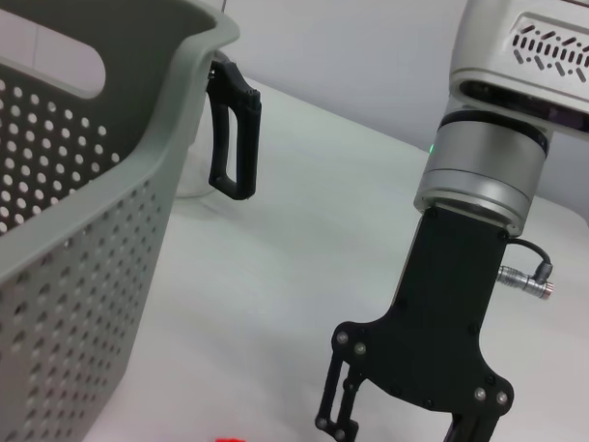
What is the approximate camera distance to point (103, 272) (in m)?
0.205

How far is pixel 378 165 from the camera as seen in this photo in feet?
2.359

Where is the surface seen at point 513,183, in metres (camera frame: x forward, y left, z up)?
(0.272, -0.100, 0.017)

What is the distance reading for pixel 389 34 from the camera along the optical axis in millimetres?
810

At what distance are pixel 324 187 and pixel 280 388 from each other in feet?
0.993

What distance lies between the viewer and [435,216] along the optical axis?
0.911 ft

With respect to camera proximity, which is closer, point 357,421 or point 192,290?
point 357,421

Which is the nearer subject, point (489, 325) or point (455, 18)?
point (489, 325)

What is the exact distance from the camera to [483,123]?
0.276 metres

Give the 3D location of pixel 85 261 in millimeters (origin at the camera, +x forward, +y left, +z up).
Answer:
(186, 66, -13)

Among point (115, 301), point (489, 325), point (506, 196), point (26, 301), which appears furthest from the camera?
point (489, 325)

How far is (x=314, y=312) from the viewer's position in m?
0.422

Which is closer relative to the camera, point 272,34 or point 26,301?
point 26,301

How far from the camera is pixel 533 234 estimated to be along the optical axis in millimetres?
684

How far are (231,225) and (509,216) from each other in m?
0.266

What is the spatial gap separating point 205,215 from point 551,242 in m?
0.415

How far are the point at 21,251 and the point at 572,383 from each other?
1.401 ft

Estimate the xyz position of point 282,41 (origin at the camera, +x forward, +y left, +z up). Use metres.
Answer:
(0.848, 0.017, 0.258)

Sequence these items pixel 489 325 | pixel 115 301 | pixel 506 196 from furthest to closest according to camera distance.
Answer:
pixel 489 325 → pixel 506 196 → pixel 115 301

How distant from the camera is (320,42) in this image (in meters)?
0.836

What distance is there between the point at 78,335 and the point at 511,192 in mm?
193

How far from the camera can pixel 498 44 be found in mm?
236

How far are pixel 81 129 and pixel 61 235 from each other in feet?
0.544
